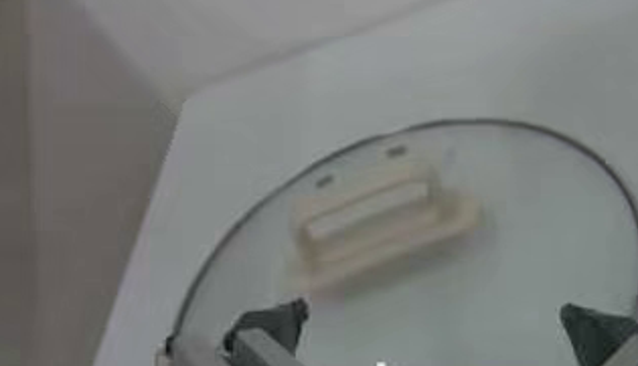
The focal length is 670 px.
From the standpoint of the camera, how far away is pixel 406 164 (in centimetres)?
36.1

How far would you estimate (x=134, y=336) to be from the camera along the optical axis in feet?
1.47

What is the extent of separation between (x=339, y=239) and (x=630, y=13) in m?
0.32

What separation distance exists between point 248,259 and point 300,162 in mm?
105

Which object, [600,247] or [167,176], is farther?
[167,176]

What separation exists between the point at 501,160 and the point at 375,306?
130 mm

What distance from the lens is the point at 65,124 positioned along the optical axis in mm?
758

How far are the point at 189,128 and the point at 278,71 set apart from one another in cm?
10.4

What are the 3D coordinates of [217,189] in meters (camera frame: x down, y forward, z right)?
(0.004, 0.549, -0.078)

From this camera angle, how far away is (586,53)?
1.596 ft

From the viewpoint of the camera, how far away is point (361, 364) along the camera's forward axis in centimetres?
35.2

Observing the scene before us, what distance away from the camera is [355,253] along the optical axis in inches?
14.50

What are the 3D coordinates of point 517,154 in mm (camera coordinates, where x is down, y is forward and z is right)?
(-19, 425, 131)

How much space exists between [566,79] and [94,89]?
0.49m

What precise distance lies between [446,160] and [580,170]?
0.09 meters

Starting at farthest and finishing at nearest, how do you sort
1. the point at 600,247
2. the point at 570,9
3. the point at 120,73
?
the point at 120,73 > the point at 570,9 > the point at 600,247

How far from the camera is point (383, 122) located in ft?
1.73

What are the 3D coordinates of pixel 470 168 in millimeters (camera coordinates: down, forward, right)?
(-9, 433, 101)

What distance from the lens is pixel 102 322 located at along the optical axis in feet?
3.04

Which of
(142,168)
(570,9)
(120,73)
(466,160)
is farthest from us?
(142,168)

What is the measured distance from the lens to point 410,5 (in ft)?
2.20

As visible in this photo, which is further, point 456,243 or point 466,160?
point 466,160

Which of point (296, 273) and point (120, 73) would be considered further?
point (120, 73)
